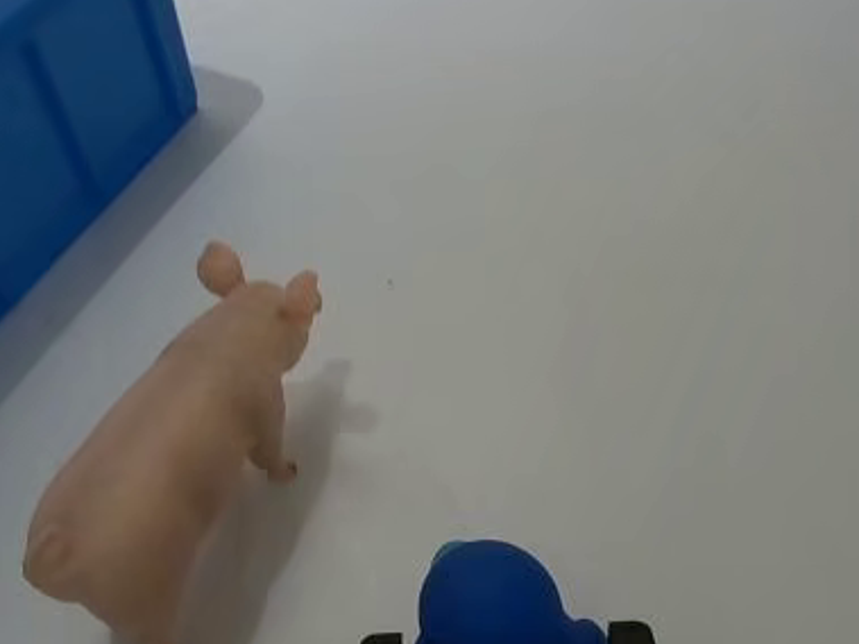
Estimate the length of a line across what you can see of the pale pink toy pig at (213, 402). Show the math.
Real span ≈ 7.9 cm
Edge pixels: (98, 615), (277, 287)
Span in pixels = √((277 - 98)² + (615 - 287)²) = 374 px
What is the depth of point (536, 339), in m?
0.25
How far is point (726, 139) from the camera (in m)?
0.31
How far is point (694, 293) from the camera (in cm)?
26.4
